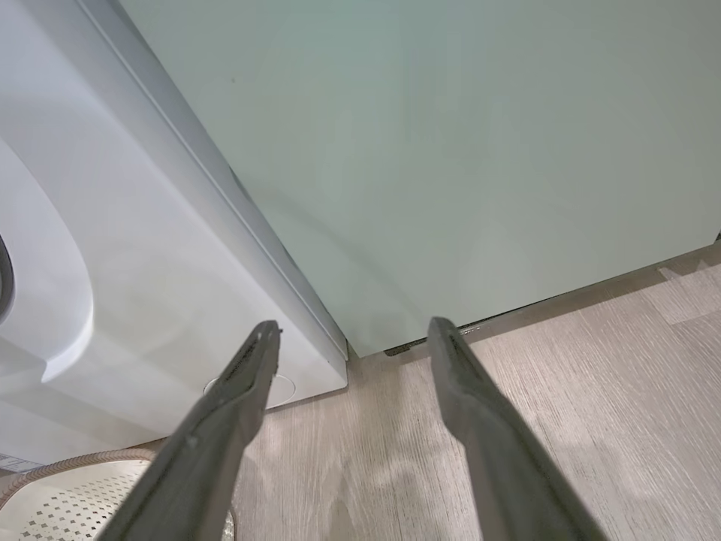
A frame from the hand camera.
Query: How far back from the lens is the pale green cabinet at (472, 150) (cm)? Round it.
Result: 26 cm.
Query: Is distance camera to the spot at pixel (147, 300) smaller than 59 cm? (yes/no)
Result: Yes.
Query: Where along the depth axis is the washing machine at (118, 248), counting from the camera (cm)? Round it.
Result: 26 cm.
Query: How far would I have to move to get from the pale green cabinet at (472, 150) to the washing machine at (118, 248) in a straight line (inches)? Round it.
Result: 10 in.
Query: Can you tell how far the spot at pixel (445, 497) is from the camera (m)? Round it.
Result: 0.39 m.
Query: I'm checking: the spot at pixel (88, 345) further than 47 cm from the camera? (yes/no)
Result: No.
